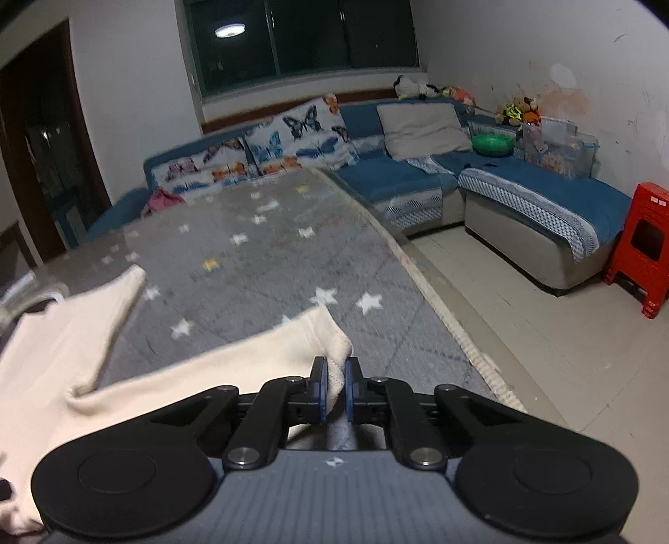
Q1. What's nearer the camera in this picture, the point at (386, 34) or the point at (461, 380)? Use a full sentence.
A1. Between the point at (386, 34) and the point at (461, 380), the one more in the foreground is the point at (461, 380).

Q2. What's nearer the camera in this picture, the point at (325, 200) or the point at (475, 52)? Use a full sentence.
A2. Between the point at (325, 200) and the point at (475, 52), the one more in the foreground is the point at (325, 200).

Q3. Checking: how far is the point at (458, 137) from the point at (346, 150)? Round it. Use a full sentence.
A3. The distance of the point at (458, 137) from the point at (346, 150) is about 0.8 metres.

